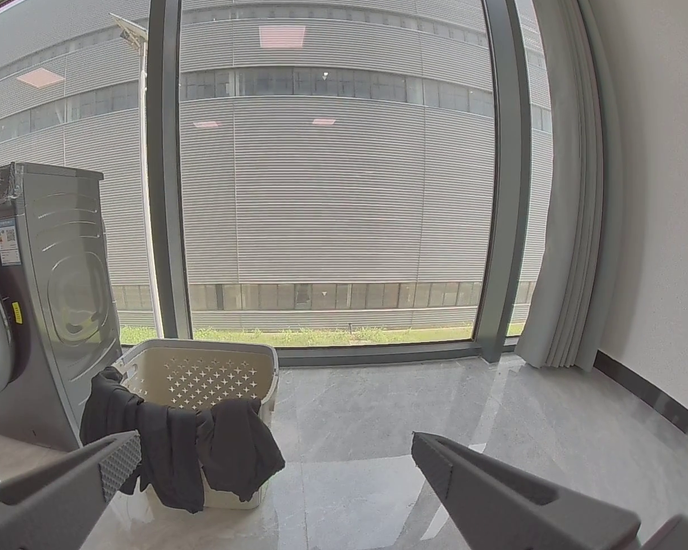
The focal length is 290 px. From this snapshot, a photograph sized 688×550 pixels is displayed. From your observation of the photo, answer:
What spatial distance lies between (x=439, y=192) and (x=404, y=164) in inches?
8.07

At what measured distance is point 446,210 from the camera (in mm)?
1336

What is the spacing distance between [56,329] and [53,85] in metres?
1.186

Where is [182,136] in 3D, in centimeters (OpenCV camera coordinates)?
(-61.7, -57.5, 99.2)

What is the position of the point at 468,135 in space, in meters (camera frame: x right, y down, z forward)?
(0.593, -0.631, 1.280)

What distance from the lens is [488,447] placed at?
847mm

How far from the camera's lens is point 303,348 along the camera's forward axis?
52.31 inches

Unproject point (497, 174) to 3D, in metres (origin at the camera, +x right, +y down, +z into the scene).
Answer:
(0.745, -0.469, 1.341)

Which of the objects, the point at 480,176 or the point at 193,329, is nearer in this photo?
the point at 193,329

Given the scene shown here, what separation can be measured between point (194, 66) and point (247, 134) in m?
0.369

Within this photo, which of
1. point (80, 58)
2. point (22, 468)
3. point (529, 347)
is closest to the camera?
point (22, 468)

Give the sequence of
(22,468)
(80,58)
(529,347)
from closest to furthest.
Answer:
(22,468), (80,58), (529,347)

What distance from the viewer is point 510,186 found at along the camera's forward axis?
1266 mm

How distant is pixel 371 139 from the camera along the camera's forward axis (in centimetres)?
118.1

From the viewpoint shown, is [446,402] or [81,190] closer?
[81,190]

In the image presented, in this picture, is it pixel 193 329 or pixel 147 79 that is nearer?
pixel 147 79

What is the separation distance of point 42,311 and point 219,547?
2.286 ft

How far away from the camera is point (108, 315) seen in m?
0.771

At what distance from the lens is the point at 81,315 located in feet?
2.031

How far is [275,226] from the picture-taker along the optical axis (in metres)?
1.170

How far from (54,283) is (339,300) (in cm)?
107.4

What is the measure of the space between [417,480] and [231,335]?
0.939m

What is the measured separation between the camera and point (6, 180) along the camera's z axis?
1.120 feet
